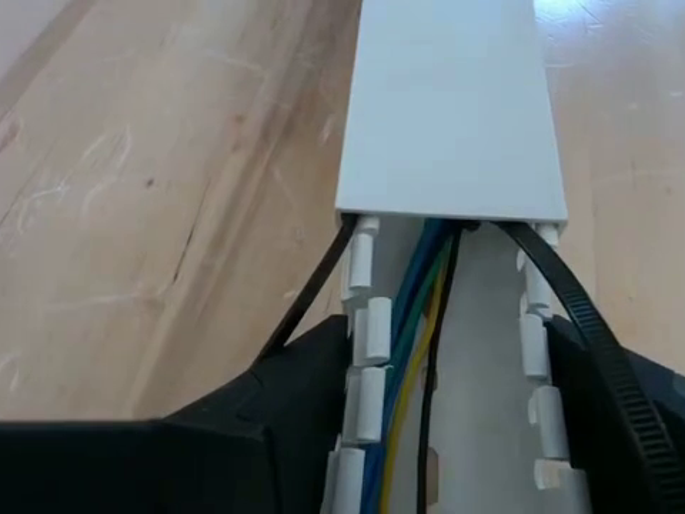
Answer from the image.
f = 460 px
Looking at the wrist feed, should the fingers be moved up or down to point at the black ziptie near [580, 314]? Reply in plain English. Camera frame says up.
If I wanted my jaws lined up with the black ziptie near [580, 314], how far would I slide sideways? I need it in centimetres. Reply in plain English. Approximately 2.3 cm right.
